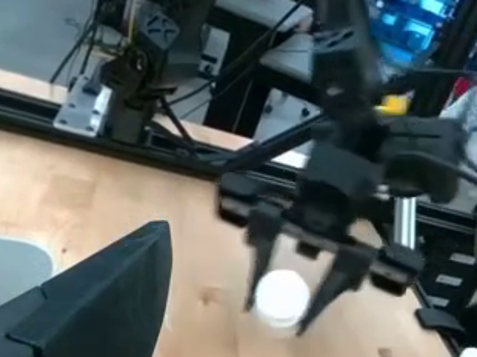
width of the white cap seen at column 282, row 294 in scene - 4 centimeters
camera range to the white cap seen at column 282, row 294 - 38 centimeters
